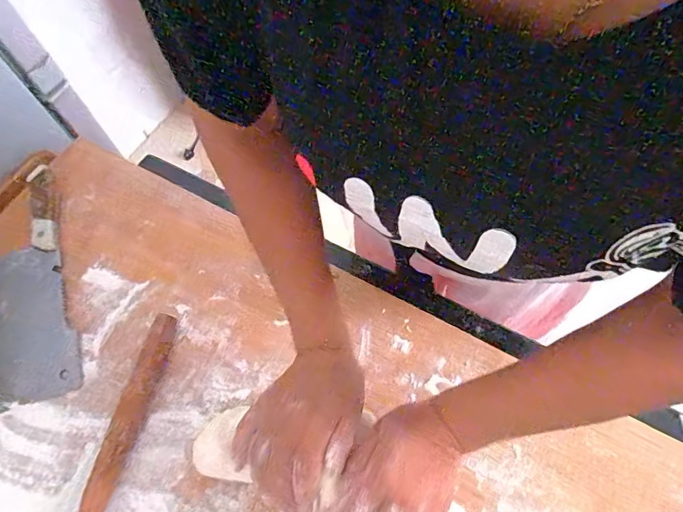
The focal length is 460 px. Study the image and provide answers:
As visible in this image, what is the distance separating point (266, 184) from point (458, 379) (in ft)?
0.96

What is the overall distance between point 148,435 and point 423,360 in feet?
1.00

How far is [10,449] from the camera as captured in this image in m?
0.50

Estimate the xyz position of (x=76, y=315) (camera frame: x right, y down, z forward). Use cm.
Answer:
(-31.7, 7.3, 56.5)

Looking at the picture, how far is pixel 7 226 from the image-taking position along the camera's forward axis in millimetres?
620

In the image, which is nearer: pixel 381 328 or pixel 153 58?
pixel 381 328

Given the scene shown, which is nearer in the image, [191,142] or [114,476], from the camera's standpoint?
[114,476]

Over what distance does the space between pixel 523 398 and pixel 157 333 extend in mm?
399

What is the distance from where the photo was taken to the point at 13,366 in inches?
21.49

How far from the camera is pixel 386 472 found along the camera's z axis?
1.170ft

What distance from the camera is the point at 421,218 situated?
25.2 cm

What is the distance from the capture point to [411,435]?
374 mm

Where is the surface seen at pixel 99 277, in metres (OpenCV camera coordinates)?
(-0.300, 0.029, 0.586)

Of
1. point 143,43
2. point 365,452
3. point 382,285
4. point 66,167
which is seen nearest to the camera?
point 365,452

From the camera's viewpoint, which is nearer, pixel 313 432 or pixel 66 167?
pixel 313 432

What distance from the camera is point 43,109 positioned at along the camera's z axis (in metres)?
0.76

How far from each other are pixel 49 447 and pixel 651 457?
636mm

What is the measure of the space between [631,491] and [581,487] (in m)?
0.05

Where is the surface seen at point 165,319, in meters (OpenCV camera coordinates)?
(-0.204, 0.075, 0.545)

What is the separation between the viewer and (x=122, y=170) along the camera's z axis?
65.7 centimetres

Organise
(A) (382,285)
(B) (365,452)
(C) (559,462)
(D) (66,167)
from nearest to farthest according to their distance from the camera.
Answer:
(B) (365,452) < (C) (559,462) < (A) (382,285) < (D) (66,167)

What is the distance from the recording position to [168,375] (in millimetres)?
519

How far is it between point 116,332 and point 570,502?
0.53 metres
